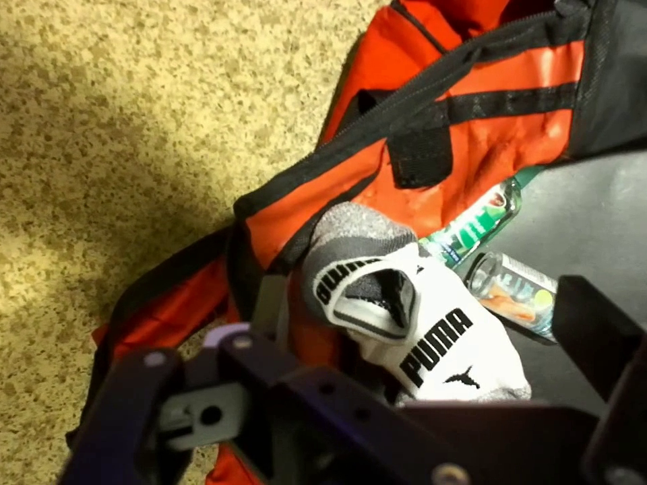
If I'm looking through this camera, how far away is point (56, 224) in cm?
Answer:
It's about 31.9cm away.
If I'm looking through this camera, how far away is point (598, 128) in cm?
Answer:
It's about 24.2cm away.
If I'm looking through this camera, how far away is point (614, 198) in cm?
Answer:
It's about 32.4cm away.
If I'm looking through this camera, how far away is point (618, 31) in cm?
Answer:
It's about 23.1cm away.
If I'm looking through this camera, how far away is point (133, 208) in cm?
Answer:
It's about 32.2cm away.
If I'm looking through this camera, how far away is point (146, 322) in cm?
Answer:
It's about 30.2cm away.
please estimate depth for point (408, 284)
Use cm.
Answer:
The depth is 26.5cm.
